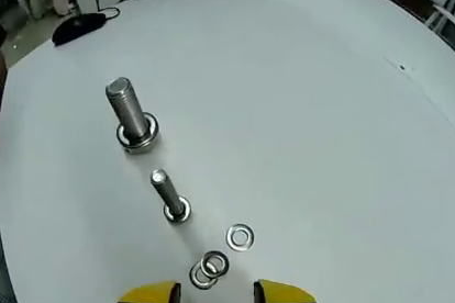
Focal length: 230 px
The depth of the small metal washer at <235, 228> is 16cm.
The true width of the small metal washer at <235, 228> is 2cm.
